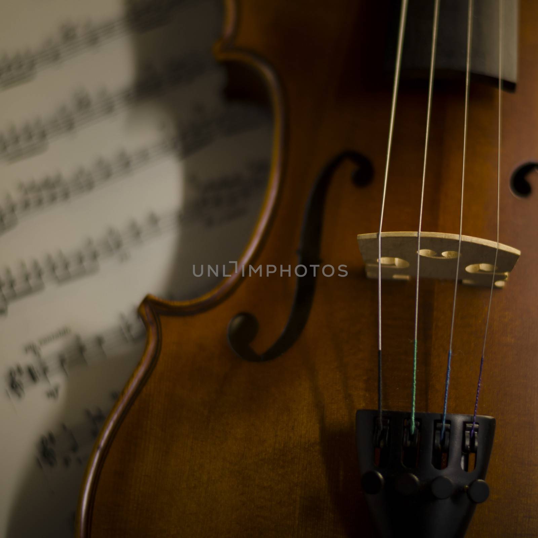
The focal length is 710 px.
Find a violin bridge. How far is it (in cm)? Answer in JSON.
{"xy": [437, 257], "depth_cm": 19.9}
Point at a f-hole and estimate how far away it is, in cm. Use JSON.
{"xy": [306, 259], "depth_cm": 21.8}
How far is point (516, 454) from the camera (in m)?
0.19
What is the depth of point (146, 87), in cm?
28.3
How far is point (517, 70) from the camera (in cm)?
24.3
